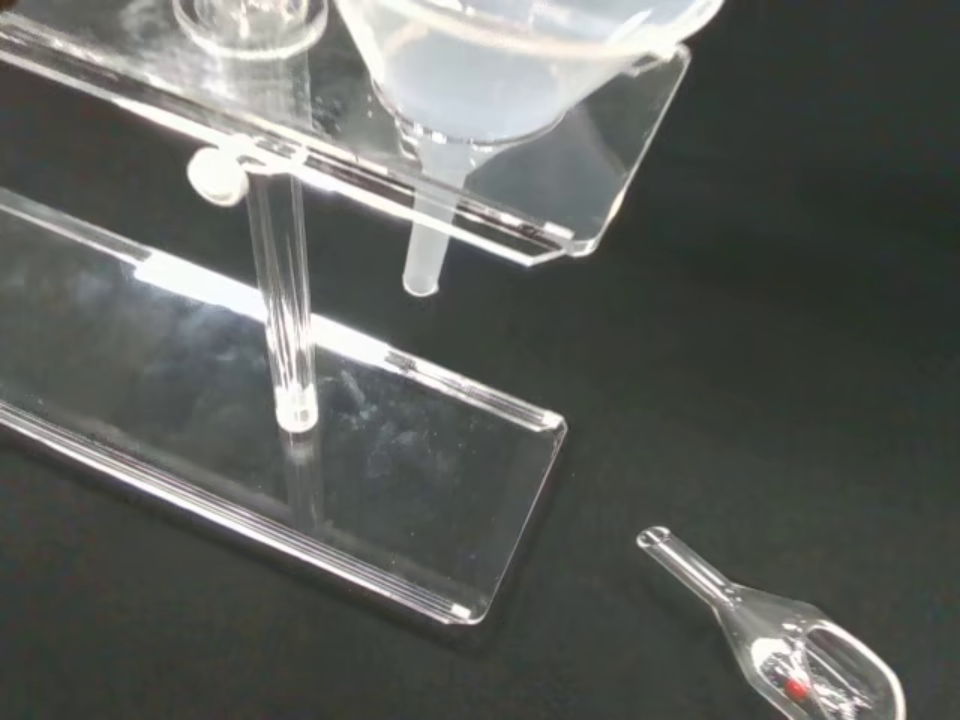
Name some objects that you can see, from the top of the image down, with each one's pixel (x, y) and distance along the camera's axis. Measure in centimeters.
1. clear acrylic rack: [416, 483], 35.6 cm
2. clear glass funnel: [803, 663], 32.1 cm

